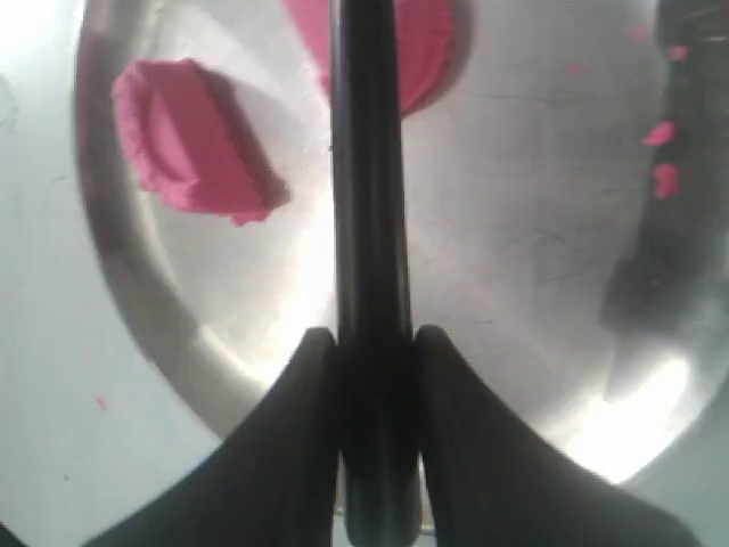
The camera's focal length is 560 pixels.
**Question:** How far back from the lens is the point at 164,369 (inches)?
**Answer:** 9.8 in

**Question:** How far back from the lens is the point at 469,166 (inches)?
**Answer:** 7.3 in

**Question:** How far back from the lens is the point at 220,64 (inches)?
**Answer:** 9.2 in

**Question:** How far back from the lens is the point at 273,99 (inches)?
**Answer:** 8.7 in

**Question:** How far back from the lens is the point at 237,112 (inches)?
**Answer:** 9.1 in

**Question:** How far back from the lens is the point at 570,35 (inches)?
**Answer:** 6.6 in

